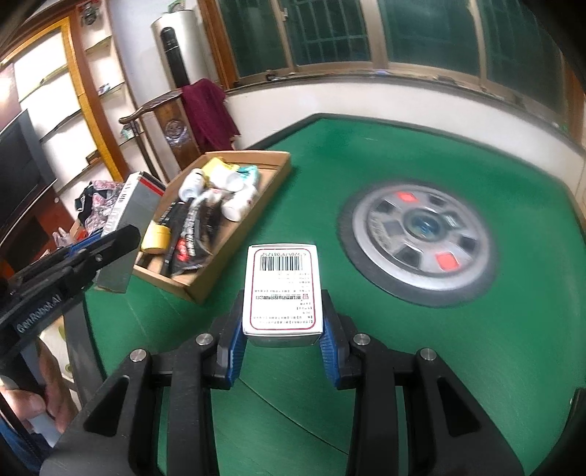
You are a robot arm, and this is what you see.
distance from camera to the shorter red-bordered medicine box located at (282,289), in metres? 0.10m
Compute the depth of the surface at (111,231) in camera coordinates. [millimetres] 135mm
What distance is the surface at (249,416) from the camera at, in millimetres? 138mm
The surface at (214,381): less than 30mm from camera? No
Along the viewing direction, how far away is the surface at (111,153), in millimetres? 1262mm
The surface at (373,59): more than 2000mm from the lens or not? No
